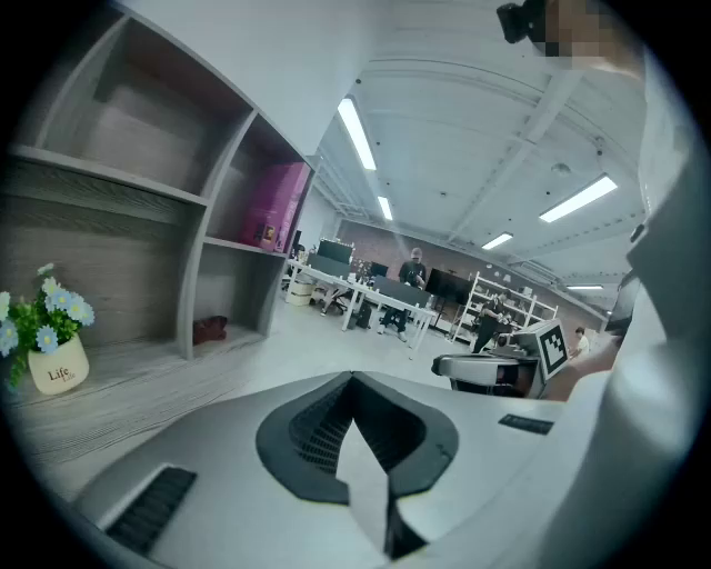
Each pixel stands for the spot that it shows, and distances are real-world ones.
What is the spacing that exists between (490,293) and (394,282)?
425.9 centimetres

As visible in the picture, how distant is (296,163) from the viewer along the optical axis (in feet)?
1.230

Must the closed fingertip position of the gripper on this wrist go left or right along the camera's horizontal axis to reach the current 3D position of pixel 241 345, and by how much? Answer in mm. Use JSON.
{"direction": "left", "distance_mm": 344}

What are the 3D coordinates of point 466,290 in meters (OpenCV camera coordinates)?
(3.448, 0.219, 4.779)

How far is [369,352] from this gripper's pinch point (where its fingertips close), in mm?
2273

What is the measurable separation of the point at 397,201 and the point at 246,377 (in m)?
4.454

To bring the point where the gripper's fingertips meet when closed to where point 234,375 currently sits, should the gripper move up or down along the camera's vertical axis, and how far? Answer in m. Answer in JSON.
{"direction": "down", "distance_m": 0.158}

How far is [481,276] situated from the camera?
4.646 m

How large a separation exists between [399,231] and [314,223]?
101.46 inches

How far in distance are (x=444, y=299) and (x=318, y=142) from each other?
17.809ft

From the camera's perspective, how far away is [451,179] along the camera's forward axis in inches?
94.82

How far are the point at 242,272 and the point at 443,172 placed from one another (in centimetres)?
316.2

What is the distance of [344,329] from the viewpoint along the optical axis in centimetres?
271.7

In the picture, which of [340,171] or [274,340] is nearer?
[274,340]

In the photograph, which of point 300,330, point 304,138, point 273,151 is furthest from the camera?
point 300,330

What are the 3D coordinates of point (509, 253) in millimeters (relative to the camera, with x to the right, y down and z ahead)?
(4650, -914, 4054)

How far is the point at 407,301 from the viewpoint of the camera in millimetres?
2412

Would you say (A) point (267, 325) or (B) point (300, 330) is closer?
(A) point (267, 325)

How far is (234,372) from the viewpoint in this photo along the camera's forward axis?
1.031 feet

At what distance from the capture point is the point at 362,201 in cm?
457.1

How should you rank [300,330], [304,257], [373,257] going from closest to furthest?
[300,330]
[304,257]
[373,257]

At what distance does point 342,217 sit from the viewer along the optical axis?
17.706ft

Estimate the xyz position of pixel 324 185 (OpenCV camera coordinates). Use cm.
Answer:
(-85.6, -261.1, 401.0)

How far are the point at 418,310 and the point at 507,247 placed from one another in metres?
3.877

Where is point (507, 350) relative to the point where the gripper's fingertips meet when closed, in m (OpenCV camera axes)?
(0.204, 0.041, 0.071)

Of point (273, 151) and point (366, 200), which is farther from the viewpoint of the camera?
point (366, 200)

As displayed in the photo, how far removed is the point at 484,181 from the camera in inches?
81.70
